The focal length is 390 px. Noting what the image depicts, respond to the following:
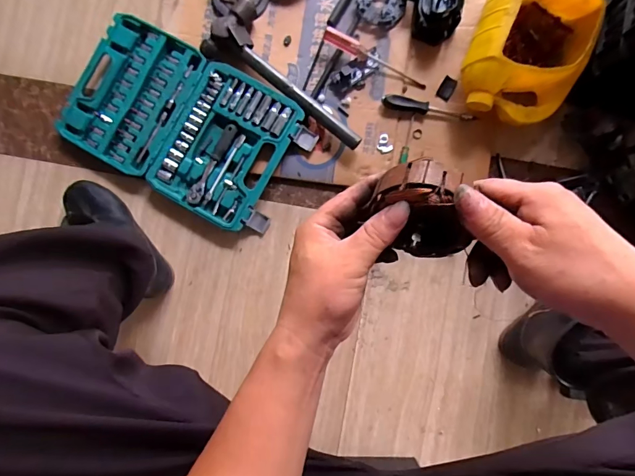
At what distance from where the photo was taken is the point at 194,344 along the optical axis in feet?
2.252

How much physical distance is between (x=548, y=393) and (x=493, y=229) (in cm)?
59.2

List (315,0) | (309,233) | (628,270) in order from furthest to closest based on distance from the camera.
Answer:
(315,0) > (309,233) > (628,270)

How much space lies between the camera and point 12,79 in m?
0.755

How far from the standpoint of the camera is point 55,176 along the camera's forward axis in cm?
72.7

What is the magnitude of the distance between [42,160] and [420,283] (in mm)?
751

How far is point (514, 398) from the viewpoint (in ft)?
2.239

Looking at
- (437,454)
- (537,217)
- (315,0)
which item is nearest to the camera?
(537,217)

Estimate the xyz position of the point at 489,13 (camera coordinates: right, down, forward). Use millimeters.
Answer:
(270, -354, 636)

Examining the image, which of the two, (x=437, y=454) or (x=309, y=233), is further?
(x=437, y=454)

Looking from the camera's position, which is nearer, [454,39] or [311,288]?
[311,288]

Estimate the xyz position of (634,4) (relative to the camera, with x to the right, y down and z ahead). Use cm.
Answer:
(45.8, -33.9, 59.4)

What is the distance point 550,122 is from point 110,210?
78.0 centimetres

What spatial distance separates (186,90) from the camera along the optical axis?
0.693m

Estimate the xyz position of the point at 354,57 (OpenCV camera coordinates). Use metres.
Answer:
(0.067, -0.327, 0.720)

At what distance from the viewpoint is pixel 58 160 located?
73.3cm

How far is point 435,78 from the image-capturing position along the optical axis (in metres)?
0.709

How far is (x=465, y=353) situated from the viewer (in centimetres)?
68.8

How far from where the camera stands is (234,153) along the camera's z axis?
26.99 inches

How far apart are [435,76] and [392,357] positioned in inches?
19.89

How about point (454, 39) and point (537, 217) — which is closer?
point (537, 217)

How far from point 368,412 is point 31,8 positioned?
1040mm

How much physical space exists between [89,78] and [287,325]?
27.63 inches
